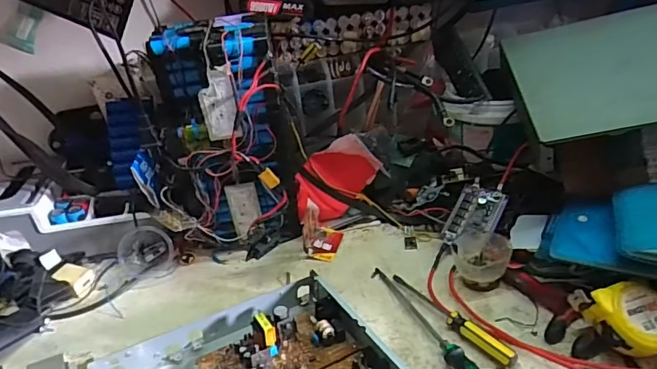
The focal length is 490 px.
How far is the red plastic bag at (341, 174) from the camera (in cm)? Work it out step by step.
Endpoints: (363, 143), (298, 218)
Actual size ≈ 14.3 cm
Apparent size = sqrt((363 - 298)^2 + (218 - 143)^2) = 99 px
Depth = focal length * actual size / apparent size = 490 * 14.3 / 99 = 70.8 cm
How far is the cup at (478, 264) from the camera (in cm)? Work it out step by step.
Endpoints: (479, 231), (479, 291)
Actual size ≈ 7.1 cm
Apparent size = 291 - 231 = 60 px
Depth = focal length * actual size / apparent size = 490 * 7.1 / 60 = 58.0 cm
